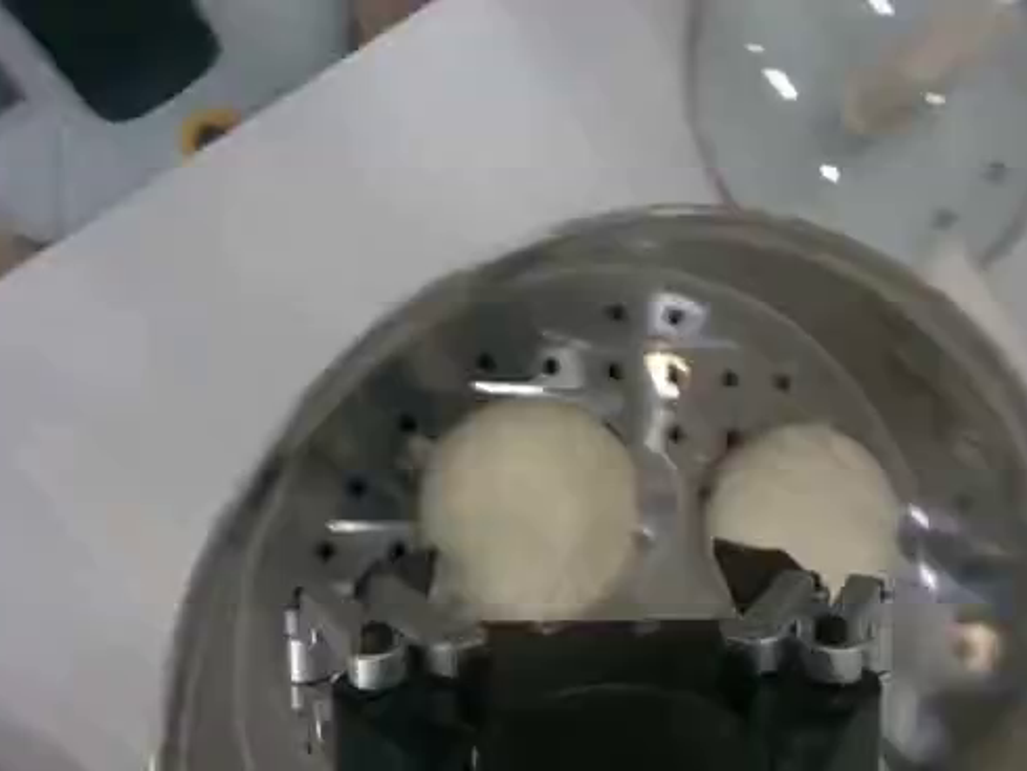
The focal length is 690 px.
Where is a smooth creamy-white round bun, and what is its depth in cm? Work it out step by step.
Pixel: (805, 501)
Edge pixels: (723, 461), (896, 537)
Span in pixels = √((896 - 723)² + (537 - 461)²) = 189 px
Actual span ≈ 6.6 cm
Depth = focal length · actual span / span in pixels = 690 · 6.6 / 189 = 24.1 cm
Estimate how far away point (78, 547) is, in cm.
35.0
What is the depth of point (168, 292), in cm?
36.0
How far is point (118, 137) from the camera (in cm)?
82.0
